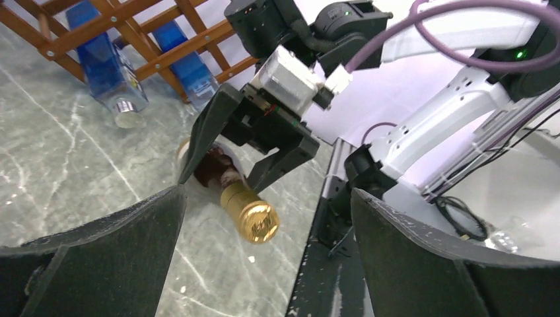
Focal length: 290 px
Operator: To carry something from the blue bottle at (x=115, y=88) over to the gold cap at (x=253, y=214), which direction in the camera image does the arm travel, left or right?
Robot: right
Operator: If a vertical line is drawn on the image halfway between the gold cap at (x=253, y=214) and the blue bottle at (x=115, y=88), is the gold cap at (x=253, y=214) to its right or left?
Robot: right
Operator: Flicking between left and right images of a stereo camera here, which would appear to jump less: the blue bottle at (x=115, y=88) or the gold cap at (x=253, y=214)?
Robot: the blue bottle
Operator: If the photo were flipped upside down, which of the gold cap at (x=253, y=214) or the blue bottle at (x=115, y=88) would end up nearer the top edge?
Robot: the gold cap
